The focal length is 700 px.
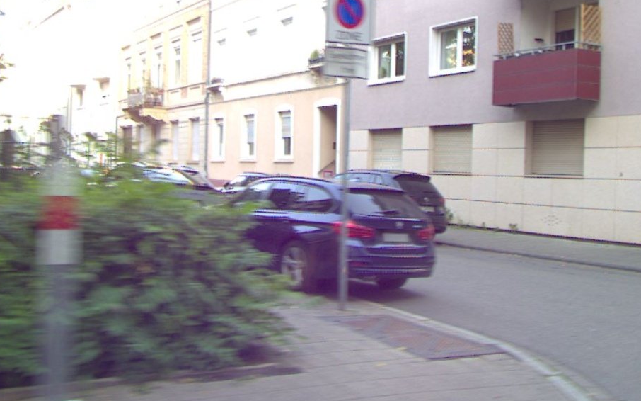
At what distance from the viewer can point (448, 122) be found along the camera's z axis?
20365mm

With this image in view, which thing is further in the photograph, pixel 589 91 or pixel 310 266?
pixel 589 91

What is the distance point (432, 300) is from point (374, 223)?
124 cm

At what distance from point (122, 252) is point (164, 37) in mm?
33759

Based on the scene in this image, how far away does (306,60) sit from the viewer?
82.0ft

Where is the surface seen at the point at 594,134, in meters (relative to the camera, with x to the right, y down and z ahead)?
(6.15, -1.46, 16.52)

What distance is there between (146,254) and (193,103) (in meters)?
29.9

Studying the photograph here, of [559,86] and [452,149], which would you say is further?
[452,149]

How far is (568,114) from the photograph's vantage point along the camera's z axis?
17.3 m

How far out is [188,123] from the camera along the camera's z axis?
3437 cm

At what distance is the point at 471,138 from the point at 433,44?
3.27 meters

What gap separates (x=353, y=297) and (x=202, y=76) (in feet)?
85.3

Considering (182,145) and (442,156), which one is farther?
(182,145)

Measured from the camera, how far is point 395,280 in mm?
9813

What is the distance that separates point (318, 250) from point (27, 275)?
4.59m

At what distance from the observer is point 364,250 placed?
840 centimetres

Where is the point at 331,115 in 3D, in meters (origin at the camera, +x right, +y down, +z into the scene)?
(0.36, -3.04, 25.92)

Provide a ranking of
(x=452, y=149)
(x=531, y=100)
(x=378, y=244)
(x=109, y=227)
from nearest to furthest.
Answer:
(x=109, y=227)
(x=378, y=244)
(x=531, y=100)
(x=452, y=149)

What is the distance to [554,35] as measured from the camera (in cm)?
1864

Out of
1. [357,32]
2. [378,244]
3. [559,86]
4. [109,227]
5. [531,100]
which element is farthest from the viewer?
[531,100]

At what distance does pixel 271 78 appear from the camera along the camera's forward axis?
27.7 metres

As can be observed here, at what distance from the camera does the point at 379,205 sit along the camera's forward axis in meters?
8.74

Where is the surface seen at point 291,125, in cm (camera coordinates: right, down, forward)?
(-113, -275, 2656)
